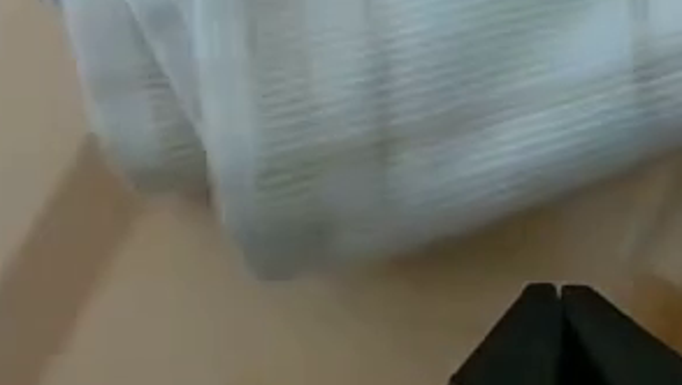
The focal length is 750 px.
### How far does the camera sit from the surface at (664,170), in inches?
5.2 inches.

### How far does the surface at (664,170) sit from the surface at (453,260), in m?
Roughly 0.043 metres.

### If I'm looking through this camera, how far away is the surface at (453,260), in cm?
Roughly 13.6 centimetres from the viewpoint.

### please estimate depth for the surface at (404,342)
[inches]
Depth: 5.4 inches.

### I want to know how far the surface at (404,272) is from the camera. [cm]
Maybe 13.7 centimetres.

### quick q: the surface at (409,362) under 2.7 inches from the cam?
No

